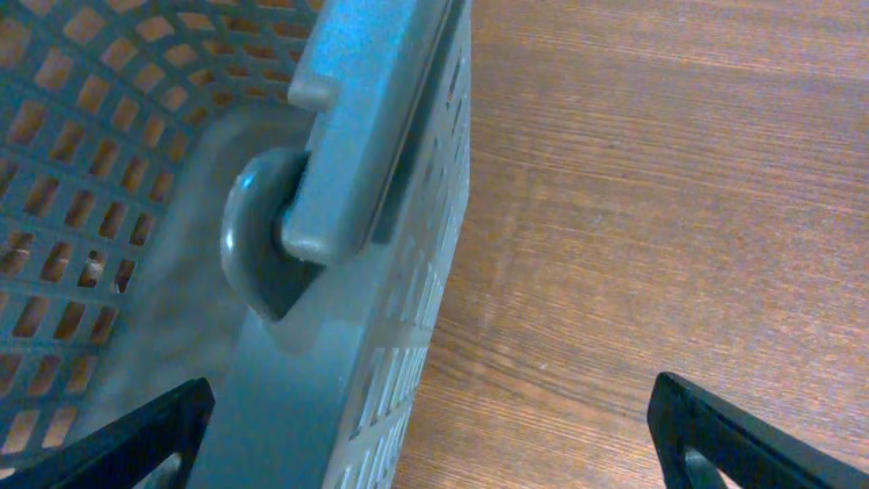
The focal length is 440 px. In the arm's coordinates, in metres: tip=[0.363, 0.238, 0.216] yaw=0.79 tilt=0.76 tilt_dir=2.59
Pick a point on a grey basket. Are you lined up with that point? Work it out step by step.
Grey basket: at (150, 86)
Going straight down, the gripper lands at: (501, 381)
Offset right in the picture ≈ -0.235 m
Offset up in the picture ≈ 0.199 m
Picture right, in the arm's axes = (cos(yaw), sin(yaw)) = (cos(0.79), sin(0.79)) = (0.704, 0.710)
Picture up, in the arm's axes = (-sin(yaw), cos(yaw)) = (-0.710, 0.704)
Move = offset right · picture right + offset up · picture up = -0.235 · (0.704, 0.710) + 0.199 · (-0.710, 0.704) = (-0.307, -0.027) m
New position = tip + move = (0.363, 0.238) + (-0.307, -0.027) = (0.056, 0.211) m
Distance to move = √((-0.307)² + (-0.027)²) = 0.308 m
Lined up (within 0.02 m)? 0.308 ≥ 0.02, so no
